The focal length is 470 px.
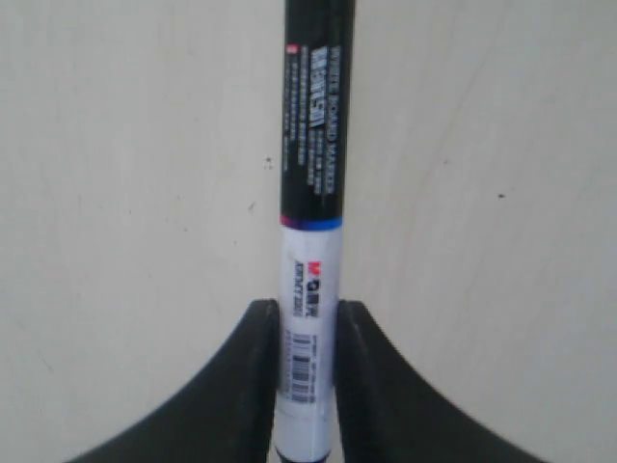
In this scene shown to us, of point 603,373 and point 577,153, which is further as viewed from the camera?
point 603,373

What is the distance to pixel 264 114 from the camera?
14.9 cm

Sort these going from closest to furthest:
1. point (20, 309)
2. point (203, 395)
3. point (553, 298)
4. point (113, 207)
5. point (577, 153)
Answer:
point (203, 395), point (577, 153), point (553, 298), point (113, 207), point (20, 309)

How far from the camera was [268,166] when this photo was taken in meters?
0.16

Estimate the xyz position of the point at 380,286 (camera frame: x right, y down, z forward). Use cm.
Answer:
(2.6, 2.7, 16.5)

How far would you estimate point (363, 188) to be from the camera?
0.15 m

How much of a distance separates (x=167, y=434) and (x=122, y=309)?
5.93 inches

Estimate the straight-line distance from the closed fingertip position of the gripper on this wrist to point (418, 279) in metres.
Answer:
0.06

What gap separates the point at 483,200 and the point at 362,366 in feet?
0.25

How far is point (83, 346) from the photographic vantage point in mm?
219

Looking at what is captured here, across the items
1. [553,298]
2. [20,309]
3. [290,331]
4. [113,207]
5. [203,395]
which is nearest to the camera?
[203,395]

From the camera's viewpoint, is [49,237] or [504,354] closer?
[504,354]

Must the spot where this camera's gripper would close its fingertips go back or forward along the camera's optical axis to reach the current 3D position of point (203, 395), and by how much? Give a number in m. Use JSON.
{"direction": "back", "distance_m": 0.045}

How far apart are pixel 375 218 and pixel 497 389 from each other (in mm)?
78

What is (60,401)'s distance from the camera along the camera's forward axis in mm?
242

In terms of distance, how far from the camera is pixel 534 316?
0.15 metres

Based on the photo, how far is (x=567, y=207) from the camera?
5.40 inches

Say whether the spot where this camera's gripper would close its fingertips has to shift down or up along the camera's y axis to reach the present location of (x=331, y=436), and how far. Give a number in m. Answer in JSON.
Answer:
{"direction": "down", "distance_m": 0.026}

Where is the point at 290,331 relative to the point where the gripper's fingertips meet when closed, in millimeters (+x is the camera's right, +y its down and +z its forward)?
(-5, -4, -11)

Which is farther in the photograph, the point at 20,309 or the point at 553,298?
the point at 20,309

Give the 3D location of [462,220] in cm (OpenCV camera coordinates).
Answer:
(4.8, 0.3, 14.7)

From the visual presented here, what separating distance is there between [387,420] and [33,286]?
19.3 centimetres

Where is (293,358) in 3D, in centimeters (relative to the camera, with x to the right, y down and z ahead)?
(-0.3, 3.4, 11.0)

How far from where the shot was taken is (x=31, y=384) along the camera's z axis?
242mm

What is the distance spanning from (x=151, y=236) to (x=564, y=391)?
0.16 meters

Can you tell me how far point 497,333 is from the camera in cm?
16.1
